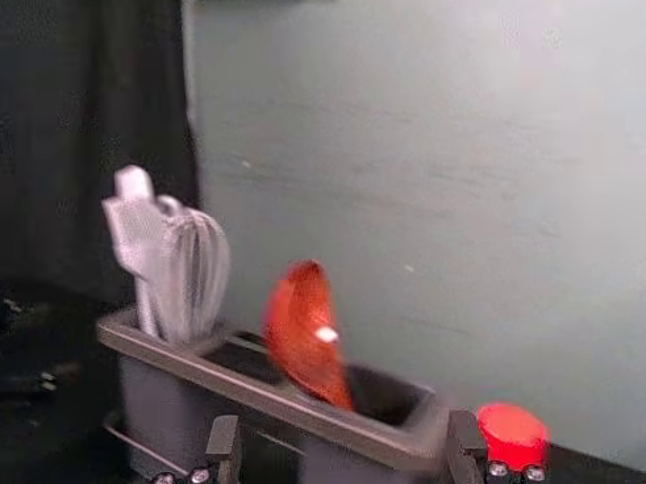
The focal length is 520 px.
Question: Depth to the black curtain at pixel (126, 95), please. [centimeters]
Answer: approximately 88.2 centimeters

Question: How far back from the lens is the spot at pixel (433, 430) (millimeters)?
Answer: approximately 253 millimeters

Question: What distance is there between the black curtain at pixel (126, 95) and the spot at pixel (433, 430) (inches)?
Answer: approximately 32.2 inches

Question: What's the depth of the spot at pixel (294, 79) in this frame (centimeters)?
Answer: approximately 85.8 centimeters

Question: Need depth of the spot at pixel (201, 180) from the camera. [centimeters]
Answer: approximately 99.9 centimeters

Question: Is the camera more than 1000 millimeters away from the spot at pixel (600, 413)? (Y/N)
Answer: N

